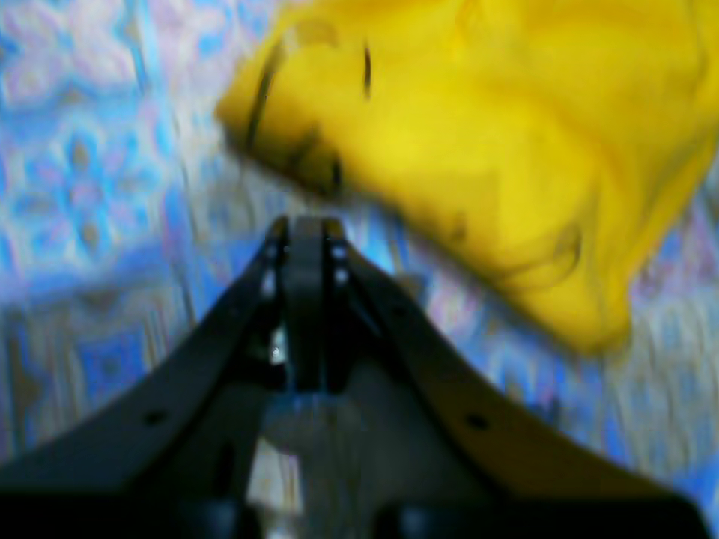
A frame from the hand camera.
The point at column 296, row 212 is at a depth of 7.6 inches.
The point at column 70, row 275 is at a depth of 6.5 inches.
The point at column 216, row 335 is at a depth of 3.0 inches.
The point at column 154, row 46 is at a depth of 7.6 inches.
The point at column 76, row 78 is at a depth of 7.1 inches.
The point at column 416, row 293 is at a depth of 7.8 inches.
